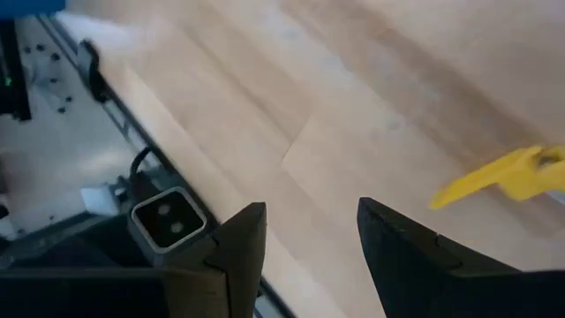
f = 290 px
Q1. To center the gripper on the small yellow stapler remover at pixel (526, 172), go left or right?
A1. Right.

